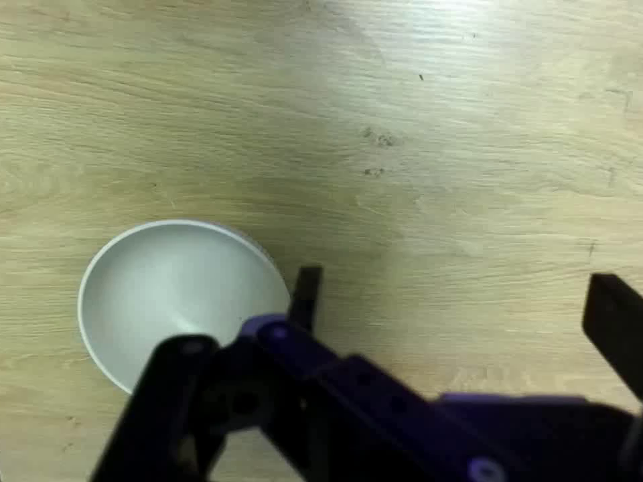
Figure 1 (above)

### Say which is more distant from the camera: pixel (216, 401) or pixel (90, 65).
Pixel (90, 65)

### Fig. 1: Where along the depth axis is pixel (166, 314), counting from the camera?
16.7 inches

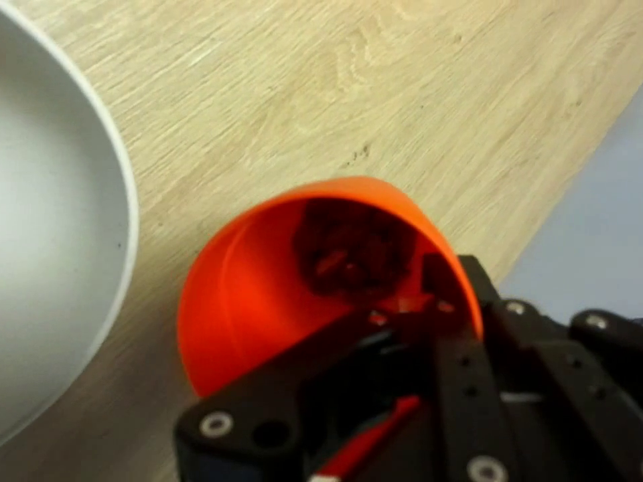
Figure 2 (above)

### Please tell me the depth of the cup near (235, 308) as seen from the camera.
7.3 inches

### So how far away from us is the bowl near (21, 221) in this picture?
7.9 inches

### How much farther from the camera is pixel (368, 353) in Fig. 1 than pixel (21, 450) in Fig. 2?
7.9 inches

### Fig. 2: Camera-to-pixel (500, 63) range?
17.1 inches

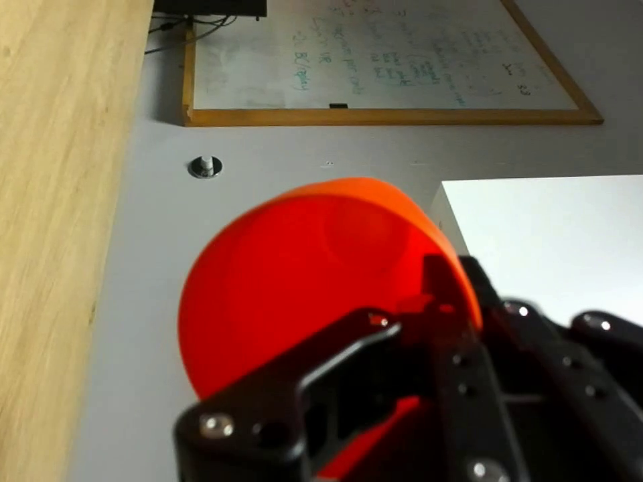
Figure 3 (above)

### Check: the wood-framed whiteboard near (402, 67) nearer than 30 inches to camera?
No

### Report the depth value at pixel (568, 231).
28.0 inches

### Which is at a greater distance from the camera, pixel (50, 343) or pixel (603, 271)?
Pixel (603, 271)

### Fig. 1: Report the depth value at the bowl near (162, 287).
16.5 inches

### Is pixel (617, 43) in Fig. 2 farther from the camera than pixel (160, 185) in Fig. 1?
Yes

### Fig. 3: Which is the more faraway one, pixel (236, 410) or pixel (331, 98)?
Pixel (331, 98)

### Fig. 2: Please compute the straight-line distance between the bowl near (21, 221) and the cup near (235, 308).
3.7 inches

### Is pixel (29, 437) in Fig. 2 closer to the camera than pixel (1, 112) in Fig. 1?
Yes

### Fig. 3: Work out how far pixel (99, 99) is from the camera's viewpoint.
24.8 inches

